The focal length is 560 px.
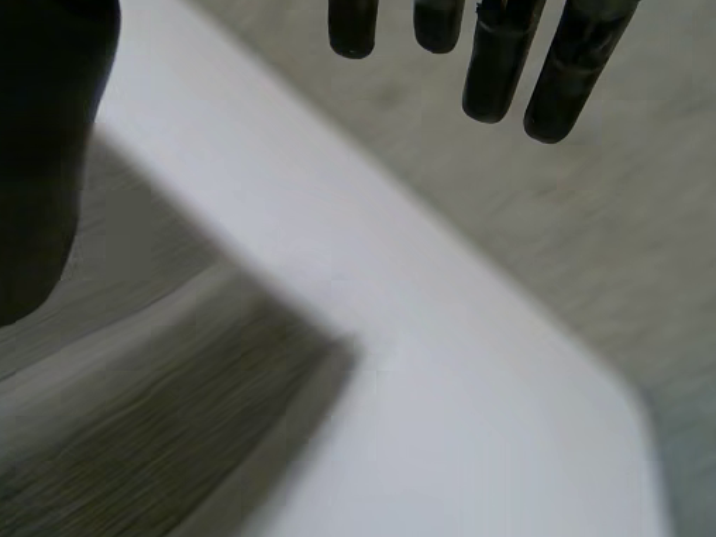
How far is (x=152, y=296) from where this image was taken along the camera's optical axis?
0.31 metres

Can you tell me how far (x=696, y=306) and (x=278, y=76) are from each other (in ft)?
1.74

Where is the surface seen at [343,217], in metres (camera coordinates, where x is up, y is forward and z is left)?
(0.047, 0.512, 0.014)

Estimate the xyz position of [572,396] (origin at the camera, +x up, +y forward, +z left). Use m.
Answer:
(-0.119, 0.531, -0.200)

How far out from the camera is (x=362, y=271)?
1.506 feet

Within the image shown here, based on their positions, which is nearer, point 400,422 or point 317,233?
point 400,422

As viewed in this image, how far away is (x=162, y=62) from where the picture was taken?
0.52 metres

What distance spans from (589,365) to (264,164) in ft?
1.35

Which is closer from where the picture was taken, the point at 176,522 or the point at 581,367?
the point at 176,522

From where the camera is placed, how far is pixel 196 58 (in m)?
0.56

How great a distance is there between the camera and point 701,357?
0.62m

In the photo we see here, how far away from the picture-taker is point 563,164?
596 millimetres

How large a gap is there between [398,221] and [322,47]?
0.23 metres

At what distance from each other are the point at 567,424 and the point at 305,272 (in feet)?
0.86

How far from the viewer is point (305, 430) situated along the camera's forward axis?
0.30 meters

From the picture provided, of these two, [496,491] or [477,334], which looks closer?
[496,491]

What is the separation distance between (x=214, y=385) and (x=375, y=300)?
0.17 m

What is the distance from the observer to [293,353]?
1.116 ft

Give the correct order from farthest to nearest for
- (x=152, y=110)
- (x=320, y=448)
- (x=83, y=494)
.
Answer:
(x=152, y=110) > (x=320, y=448) > (x=83, y=494)

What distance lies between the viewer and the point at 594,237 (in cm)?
61.1

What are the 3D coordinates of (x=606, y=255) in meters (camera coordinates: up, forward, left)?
(0.014, 0.613, -0.268)

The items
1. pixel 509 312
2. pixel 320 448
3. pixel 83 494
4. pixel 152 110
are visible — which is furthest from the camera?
pixel 509 312

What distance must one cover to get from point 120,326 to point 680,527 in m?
0.71
